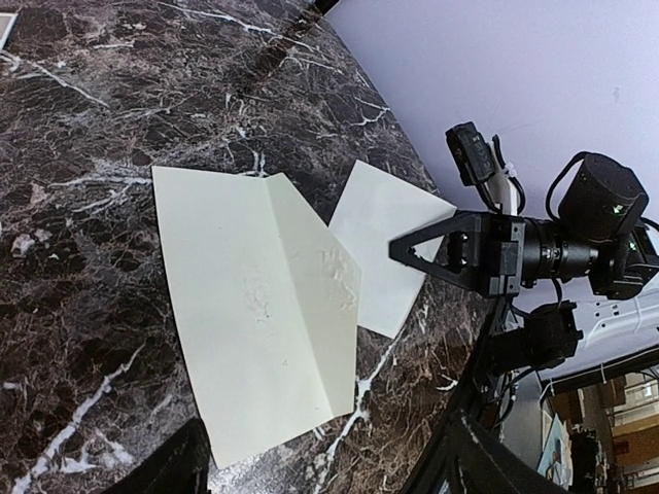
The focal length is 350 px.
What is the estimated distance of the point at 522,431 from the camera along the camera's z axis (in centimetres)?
51.2

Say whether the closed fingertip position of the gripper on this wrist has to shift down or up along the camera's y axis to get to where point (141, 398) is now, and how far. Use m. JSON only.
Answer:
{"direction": "down", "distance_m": 0.035}

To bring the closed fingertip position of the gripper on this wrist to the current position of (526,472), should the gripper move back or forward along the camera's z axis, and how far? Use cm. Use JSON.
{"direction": "back", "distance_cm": 3.6}

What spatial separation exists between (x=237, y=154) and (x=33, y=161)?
0.179m

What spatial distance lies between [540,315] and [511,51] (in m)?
0.468

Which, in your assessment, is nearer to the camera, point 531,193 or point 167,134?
point 167,134

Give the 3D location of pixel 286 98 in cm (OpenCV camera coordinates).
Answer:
(-4.1, -18.2, 40.0)

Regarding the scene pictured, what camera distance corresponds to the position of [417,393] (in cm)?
35.2

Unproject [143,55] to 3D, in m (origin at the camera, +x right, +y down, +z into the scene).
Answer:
(-0.168, -0.184, 0.272)

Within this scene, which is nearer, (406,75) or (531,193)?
(531,193)

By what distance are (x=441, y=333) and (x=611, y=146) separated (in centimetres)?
46.6

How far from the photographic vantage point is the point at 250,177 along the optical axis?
12.21 inches

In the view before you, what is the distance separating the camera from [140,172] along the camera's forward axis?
23.5 centimetres

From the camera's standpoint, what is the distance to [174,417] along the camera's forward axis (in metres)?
0.187

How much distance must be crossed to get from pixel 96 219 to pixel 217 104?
6.93 inches

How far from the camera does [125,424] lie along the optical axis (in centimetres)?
16.5

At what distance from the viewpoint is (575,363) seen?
61.6cm

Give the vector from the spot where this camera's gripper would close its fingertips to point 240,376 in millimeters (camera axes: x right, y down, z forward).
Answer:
(-58, 34, 137)

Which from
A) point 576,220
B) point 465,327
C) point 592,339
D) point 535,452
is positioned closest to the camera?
point 576,220

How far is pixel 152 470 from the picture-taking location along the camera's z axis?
62 millimetres

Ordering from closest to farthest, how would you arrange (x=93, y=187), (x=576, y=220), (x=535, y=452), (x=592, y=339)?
1. (x=93, y=187)
2. (x=576, y=220)
3. (x=592, y=339)
4. (x=535, y=452)

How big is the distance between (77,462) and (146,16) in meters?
0.401

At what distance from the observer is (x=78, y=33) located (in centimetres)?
22.7

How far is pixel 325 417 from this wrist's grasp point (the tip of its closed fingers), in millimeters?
188

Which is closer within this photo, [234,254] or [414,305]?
[234,254]

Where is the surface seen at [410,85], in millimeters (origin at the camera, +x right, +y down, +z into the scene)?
(183, -333, 656)

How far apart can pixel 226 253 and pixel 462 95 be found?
0.571 metres
